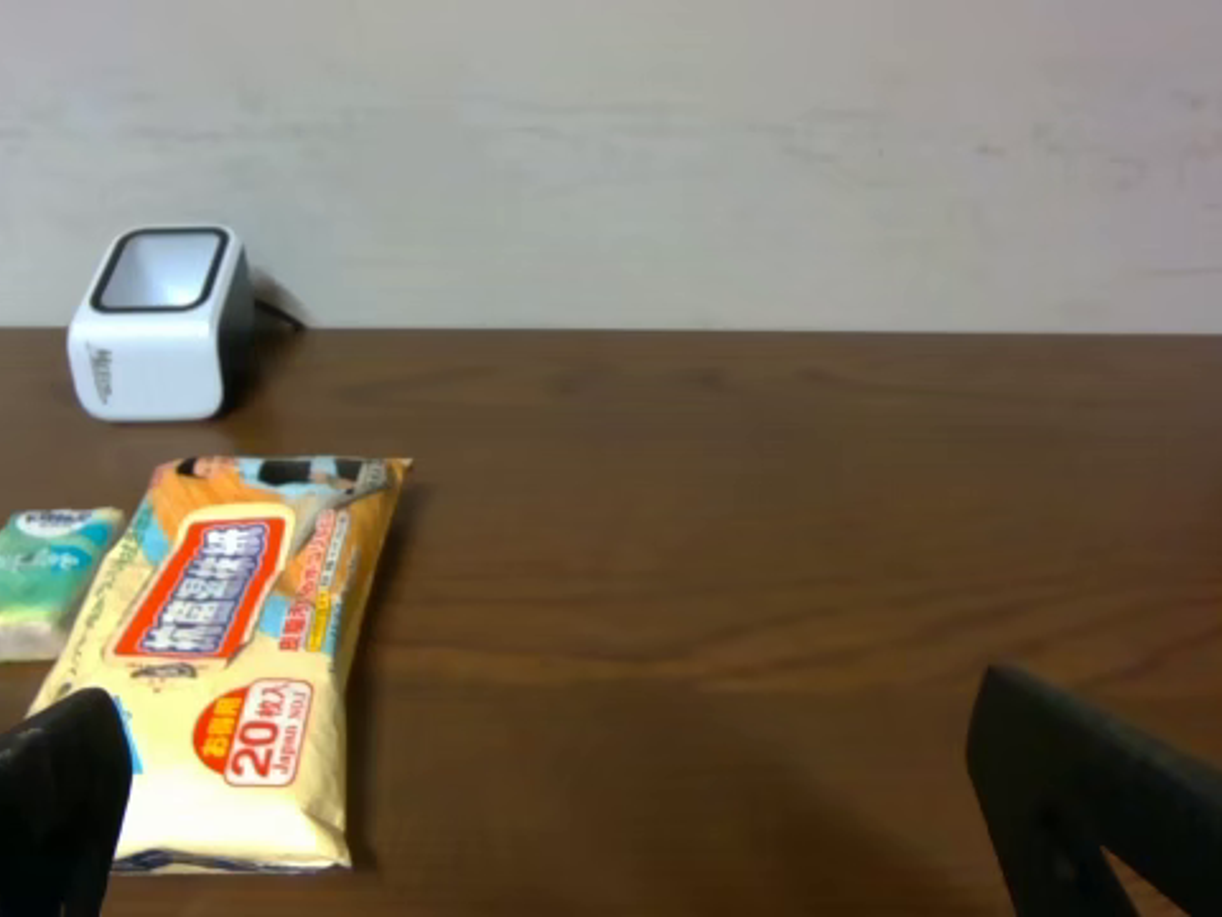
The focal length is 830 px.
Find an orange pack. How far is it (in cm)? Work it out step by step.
Pixel: (245, 648)
Edge pixels: (69, 636), (346, 679)
Size in pixels = √((346 - 69)² + (679 - 636)²) = 280 px
Actual size ≈ 10.1 cm
Distance = focal length × actual size / size in pixels = 830 × 10.1 / 280 = 29.9 cm
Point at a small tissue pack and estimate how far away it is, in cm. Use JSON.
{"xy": [26, 584], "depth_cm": 32.6}
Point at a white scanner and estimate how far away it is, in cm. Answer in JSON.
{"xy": [161, 322], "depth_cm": 47.4}
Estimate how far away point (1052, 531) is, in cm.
39.7
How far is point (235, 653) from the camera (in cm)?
27.8
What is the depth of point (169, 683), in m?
0.266
